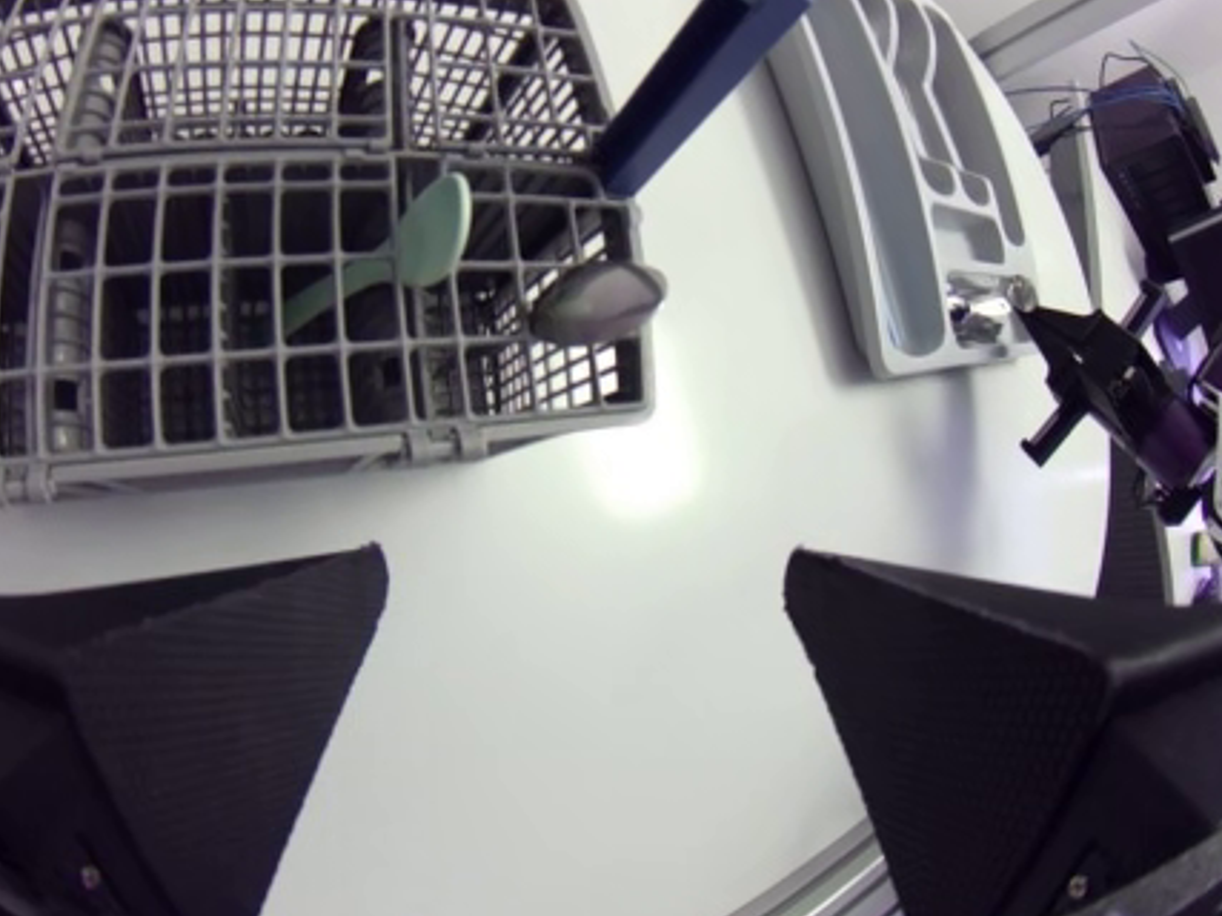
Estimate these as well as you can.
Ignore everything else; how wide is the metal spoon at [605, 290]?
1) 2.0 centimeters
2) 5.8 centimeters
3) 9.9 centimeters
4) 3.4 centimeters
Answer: 1
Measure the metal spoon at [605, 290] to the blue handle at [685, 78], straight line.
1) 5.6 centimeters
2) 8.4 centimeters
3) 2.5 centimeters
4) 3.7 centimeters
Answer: 1
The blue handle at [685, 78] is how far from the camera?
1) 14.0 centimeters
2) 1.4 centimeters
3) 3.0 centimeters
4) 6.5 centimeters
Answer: 1
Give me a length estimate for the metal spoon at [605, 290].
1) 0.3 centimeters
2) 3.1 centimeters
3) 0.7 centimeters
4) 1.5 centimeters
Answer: 2
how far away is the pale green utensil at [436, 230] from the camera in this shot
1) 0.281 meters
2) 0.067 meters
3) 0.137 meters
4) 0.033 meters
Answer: 3
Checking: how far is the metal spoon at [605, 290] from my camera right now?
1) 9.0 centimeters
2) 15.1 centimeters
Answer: 2
